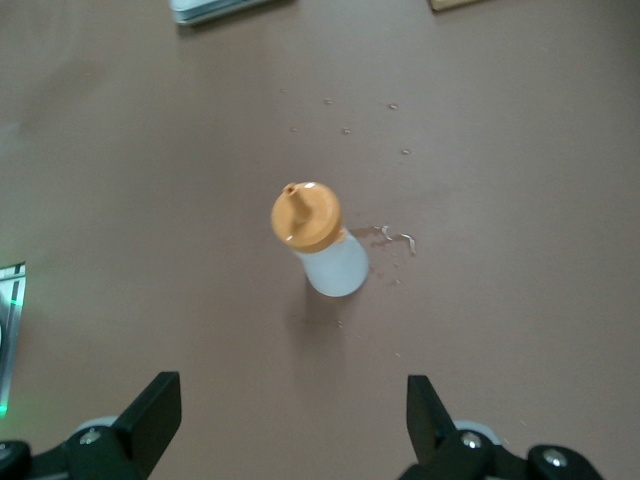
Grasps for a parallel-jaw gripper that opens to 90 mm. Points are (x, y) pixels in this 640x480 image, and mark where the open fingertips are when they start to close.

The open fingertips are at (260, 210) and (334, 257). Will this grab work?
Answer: No

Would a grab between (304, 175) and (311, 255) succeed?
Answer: Yes

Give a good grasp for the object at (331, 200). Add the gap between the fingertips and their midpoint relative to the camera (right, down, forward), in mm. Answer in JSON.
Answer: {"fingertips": [[260, 217], [352, 212]], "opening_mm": 69, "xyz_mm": [-12, -19, 284]}

